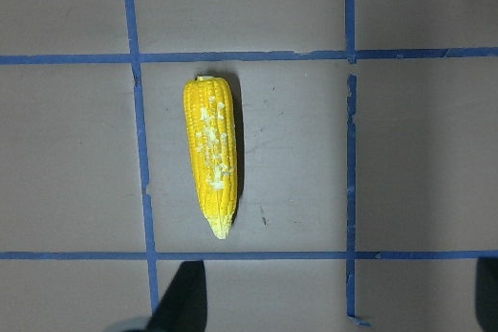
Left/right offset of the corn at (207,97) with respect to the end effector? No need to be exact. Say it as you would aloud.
Eleven centimetres to the left.
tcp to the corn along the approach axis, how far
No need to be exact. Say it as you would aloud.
Twenty-nine centimetres.
